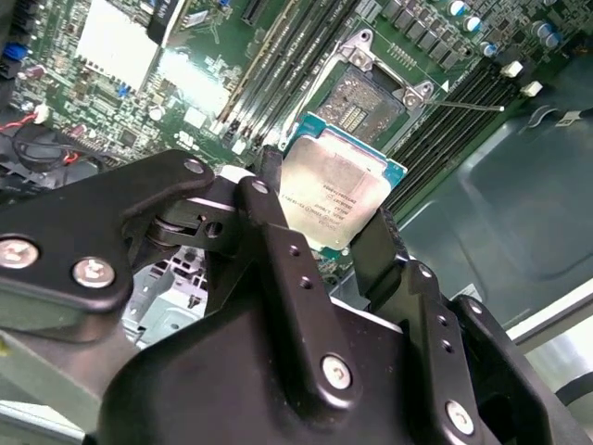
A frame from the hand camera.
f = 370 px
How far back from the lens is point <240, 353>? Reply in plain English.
It's about 67mm away.
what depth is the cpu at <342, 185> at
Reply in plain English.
Close to 146mm.
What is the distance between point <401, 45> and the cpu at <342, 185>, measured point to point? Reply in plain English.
Around 148mm, point to point.
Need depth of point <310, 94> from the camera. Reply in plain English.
Maybe 259mm.
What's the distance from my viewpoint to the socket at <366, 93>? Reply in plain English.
Somewhere near 257mm.
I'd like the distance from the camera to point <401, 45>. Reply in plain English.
It's roughly 241mm from the lens.
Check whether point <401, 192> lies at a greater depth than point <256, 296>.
yes
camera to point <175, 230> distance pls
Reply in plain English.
Somewhere near 103mm.
